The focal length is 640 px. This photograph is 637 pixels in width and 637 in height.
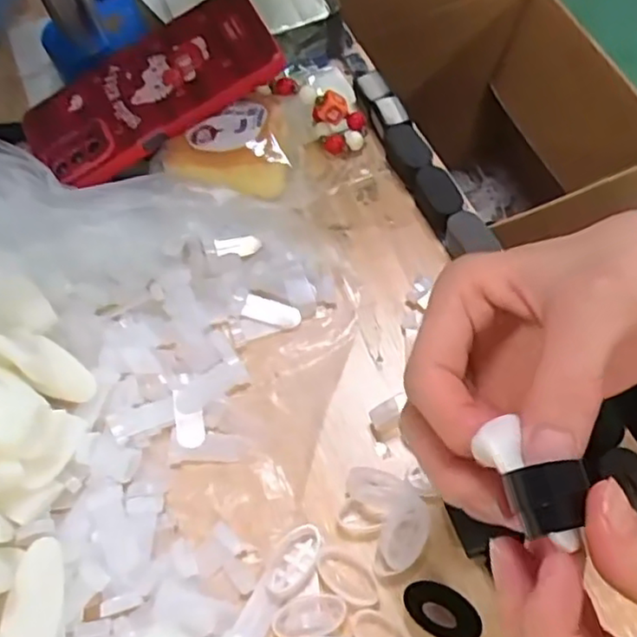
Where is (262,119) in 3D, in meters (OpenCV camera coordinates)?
(-0.032, -0.116, 0.383)

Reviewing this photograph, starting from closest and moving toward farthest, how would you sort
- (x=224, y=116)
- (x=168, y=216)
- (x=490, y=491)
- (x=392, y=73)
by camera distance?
1. (x=490, y=491)
2. (x=168, y=216)
3. (x=224, y=116)
4. (x=392, y=73)

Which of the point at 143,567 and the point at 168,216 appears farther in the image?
the point at 168,216

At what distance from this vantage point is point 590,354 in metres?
0.183

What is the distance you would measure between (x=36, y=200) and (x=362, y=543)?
232 mm

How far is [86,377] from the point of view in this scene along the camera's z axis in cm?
33.8

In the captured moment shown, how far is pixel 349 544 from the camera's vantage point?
0.297 m

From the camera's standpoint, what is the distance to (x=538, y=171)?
1193 mm

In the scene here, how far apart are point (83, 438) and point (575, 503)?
24.1 cm

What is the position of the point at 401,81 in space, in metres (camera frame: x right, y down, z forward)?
(0.127, -0.357, 0.976)

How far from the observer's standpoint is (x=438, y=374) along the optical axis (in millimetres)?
204

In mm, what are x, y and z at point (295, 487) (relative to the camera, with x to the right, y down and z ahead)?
(-11, 83, 313)

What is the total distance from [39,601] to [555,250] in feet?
0.845

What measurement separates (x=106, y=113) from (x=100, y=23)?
0.276 ft

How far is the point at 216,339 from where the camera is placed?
0.350 meters

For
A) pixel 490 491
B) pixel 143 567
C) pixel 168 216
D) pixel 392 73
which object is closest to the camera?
pixel 490 491

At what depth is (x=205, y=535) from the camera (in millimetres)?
304

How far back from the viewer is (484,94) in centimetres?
107.6

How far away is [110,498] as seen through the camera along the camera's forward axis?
1.003 feet

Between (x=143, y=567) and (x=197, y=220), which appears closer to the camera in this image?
(x=143, y=567)

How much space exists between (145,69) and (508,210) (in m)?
0.898

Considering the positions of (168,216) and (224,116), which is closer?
(168,216)

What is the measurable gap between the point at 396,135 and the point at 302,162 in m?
0.060
